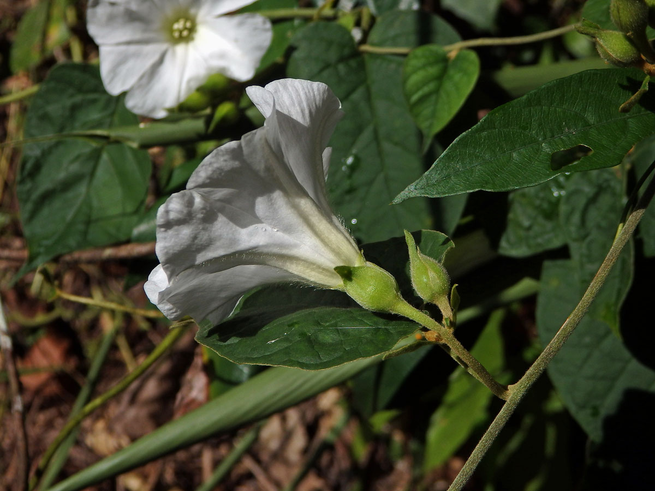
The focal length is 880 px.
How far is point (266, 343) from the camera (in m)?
0.195
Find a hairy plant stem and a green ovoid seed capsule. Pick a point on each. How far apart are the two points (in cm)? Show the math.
Hairy plant stem: pixel (472, 42), depth ≈ 27.1 cm
Green ovoid seed capsule: pixel (428, 277), depth ≈ 18.4 cm
Gap in the image plane ≈ 7.3 cm
Depth gap = 27.1 - 18.4 = 8.7 cm
Straight-line distance = √(gap in the image plane² + depth gap²) = √(7.3² + 8.7²) = 11.4 cm
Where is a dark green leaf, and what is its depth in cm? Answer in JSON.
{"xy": [318, 318], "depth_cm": 20.0}
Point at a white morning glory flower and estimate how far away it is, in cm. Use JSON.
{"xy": [255, 210], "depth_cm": 19.0}
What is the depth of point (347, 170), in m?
0.272
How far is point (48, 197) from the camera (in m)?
0.308
